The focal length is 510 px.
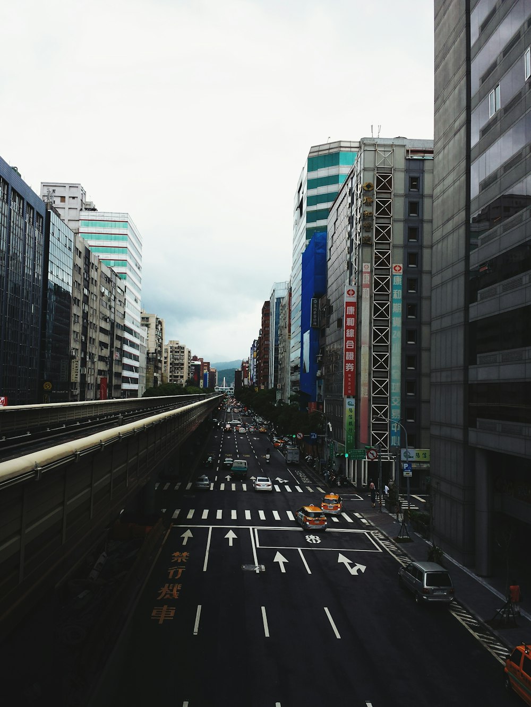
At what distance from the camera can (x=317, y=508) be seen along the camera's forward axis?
134 feet

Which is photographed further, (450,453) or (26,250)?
(26,250)

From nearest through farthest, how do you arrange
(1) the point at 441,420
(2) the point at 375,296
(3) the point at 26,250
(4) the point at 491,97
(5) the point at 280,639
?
(5) the point at 280,639 → (4) the point at 491,97 → (1) the point at 441,420 → (2) the point at 375,296 → (3) the point at 26,250

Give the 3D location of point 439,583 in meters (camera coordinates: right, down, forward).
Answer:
(8.35, 11.01, 24.30)

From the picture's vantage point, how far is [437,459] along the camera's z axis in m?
35.8

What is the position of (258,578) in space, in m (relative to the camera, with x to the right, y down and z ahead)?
(-0.39, 12.24, 27.58)

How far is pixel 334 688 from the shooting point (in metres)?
16.8

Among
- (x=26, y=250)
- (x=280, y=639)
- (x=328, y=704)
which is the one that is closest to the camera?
(x=328, y=704)

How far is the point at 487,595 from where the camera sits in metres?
26.2

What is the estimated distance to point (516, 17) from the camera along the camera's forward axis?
2641cm

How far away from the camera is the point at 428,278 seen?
60.2 metres

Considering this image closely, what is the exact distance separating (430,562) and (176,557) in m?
14.7

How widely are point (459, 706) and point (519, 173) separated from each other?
78.1ft

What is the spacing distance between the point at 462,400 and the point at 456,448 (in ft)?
10.8

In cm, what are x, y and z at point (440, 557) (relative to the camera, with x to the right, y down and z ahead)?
(1020, 1191, 2956)

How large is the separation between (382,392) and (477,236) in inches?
1225

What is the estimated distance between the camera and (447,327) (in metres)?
34.8

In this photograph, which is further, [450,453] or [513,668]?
[450,453]

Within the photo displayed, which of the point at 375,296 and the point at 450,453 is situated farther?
the point at 375,296

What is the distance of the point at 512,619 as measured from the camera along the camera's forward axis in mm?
22438

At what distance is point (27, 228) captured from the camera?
7431 cm

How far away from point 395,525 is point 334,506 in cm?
593

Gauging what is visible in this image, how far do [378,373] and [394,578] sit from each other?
33804mm
